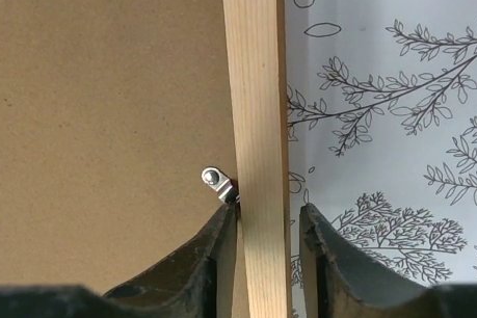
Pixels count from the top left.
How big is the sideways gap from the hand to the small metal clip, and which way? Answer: 1.9 cm left
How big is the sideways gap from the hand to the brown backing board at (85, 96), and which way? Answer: 6.6 cm left
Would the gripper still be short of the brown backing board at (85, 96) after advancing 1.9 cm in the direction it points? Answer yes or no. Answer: yes
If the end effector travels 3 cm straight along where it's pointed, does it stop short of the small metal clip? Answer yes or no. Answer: no
